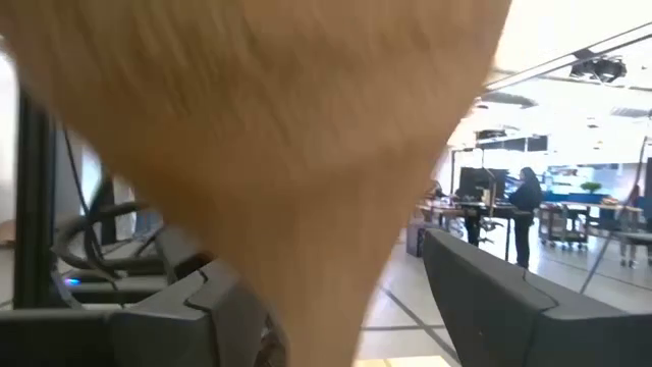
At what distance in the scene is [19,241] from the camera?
0.460 meters

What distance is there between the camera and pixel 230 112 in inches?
2.07

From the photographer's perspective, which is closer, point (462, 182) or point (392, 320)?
point (392, 320)

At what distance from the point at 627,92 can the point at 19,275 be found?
6.036 m

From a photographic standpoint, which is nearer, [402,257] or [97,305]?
[97,305]

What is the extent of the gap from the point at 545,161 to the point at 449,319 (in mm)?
5675

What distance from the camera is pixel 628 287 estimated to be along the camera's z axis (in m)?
3.779

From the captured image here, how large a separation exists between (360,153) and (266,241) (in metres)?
0.024

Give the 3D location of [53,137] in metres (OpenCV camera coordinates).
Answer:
(-0.394, -0.070, 0.479)

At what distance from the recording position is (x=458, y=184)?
468.5cm

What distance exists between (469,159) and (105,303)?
5.183 m

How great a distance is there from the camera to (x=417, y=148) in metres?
0.064

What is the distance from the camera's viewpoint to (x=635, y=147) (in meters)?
4.364

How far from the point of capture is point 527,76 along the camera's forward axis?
14.848 feet

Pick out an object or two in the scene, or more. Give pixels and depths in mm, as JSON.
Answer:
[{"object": "person", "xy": [528, 208], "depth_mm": 4250}]

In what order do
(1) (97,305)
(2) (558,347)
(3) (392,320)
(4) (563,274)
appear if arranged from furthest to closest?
1. (4) (563,274)
2. (3) (392,320)
3. (1) (97,305)
4. (2) (558,347)

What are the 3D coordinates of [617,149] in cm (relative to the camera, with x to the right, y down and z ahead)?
(400.8, -48.8, 444.1)

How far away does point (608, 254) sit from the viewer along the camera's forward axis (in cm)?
487.8
